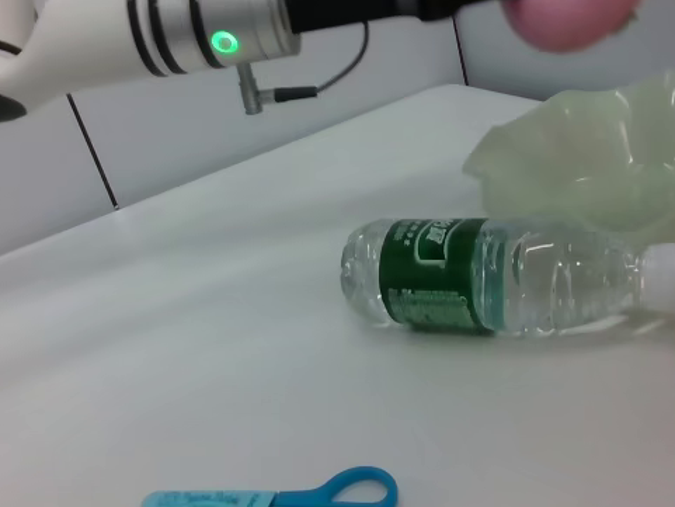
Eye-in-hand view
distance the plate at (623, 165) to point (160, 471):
15 inches
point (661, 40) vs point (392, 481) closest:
point (392, 481)
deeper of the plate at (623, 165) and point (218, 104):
point (218, 104)
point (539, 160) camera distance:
23 inches
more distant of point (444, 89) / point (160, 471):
point (444, 89)
